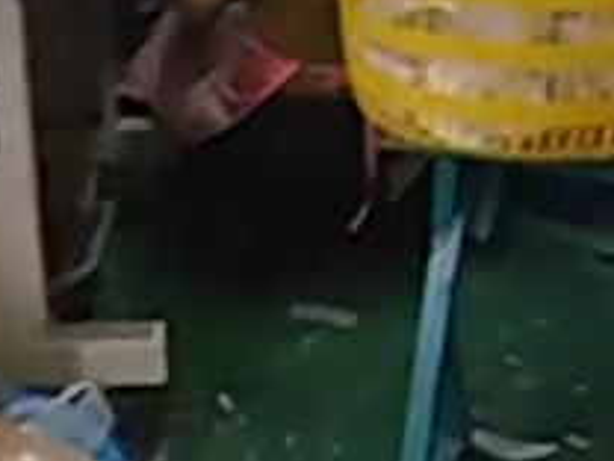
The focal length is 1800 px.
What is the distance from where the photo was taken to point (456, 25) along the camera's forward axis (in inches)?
62.84

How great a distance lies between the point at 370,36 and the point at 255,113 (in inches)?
28.62

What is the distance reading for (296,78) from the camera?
2.364 metres

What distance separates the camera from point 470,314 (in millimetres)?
2538

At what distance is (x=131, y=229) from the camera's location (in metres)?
2.739

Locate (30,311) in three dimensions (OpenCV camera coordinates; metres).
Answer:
(-0.319, 0.094, 2.109)

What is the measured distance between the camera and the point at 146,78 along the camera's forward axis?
2734mm

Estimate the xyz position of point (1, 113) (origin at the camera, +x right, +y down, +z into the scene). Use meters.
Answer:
(-0.336, -0.129, 1.999)

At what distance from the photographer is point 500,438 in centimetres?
216.1

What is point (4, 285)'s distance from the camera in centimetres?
207.0

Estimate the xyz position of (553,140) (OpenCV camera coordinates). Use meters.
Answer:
(0.225, -0.082, 1.631)

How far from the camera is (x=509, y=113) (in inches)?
63.77

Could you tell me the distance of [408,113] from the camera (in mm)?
1700
